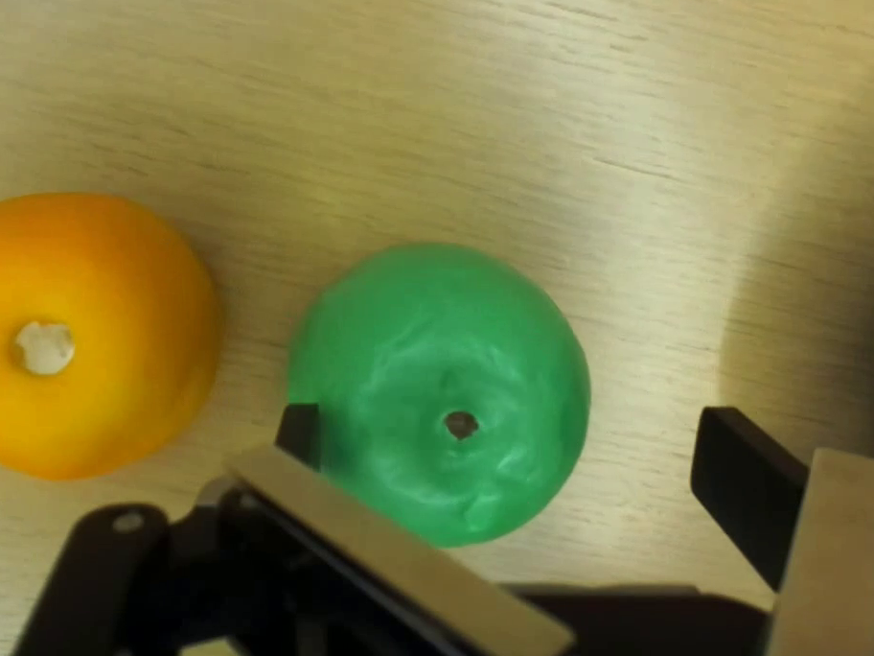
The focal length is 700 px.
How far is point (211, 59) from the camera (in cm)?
21.4
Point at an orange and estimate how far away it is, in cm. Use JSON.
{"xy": [62, 337], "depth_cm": 17.0}
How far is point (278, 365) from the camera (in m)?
0.23
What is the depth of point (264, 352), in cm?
22.7
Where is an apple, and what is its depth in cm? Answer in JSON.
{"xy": [440, 365], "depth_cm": 15.6}
